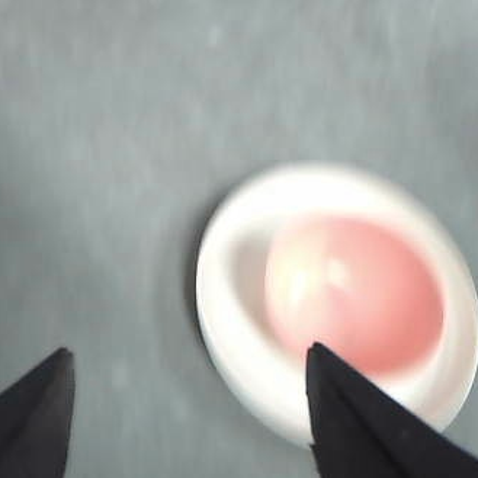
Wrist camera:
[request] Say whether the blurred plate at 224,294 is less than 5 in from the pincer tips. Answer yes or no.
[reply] no
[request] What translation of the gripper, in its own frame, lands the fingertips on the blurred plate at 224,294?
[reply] right: 0.8 in, down: 5.6 in and forward: 11.7 in
